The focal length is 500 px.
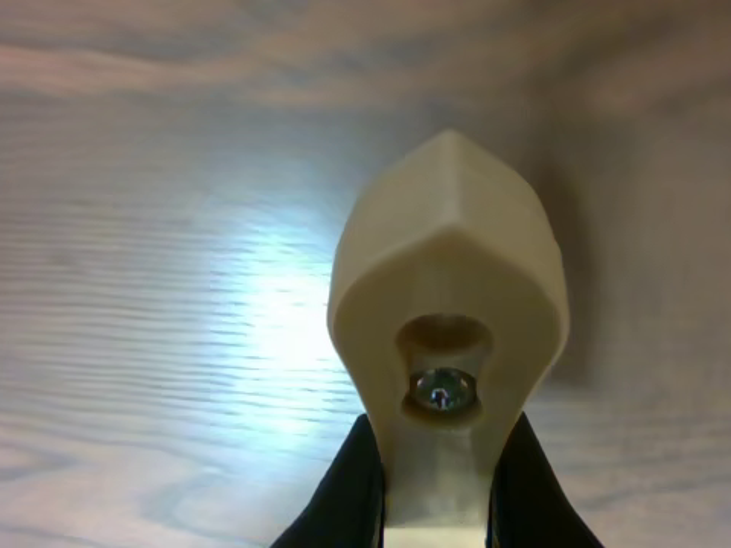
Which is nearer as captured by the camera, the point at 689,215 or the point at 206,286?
the point at 689,215

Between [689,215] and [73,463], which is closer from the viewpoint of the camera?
[689,215]

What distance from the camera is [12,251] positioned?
0.23 m

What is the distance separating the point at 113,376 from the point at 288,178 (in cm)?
13.6

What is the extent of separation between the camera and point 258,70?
0.18 m

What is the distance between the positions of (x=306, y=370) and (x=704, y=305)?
164mm

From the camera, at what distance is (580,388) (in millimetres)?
202

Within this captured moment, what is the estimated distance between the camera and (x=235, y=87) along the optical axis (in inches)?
7.08

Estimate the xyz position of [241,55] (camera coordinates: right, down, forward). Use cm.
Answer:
(-4.3, -7.6, 17.5)

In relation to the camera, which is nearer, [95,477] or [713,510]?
[713,510]

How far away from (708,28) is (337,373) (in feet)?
0.61

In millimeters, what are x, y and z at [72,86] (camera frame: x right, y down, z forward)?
(-109, -70, 191)

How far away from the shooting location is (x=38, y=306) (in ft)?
0.77

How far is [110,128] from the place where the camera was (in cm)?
19.5

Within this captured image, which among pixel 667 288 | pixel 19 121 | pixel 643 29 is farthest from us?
pixel 19 121

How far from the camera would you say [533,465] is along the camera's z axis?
72 millimetres

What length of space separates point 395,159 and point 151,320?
13.2cm

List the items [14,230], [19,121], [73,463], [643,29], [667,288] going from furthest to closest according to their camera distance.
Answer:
1. [73,463]
2. [14,230]
3. [19,121]
4. [667,288]
5. [643,29]

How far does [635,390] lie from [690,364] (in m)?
0.02

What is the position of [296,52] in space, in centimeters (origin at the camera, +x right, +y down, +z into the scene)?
(-2.3, -7.6, 17.1)

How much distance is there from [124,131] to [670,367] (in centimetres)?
23.5

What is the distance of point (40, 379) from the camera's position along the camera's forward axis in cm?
25.3

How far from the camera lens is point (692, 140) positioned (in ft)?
0.52
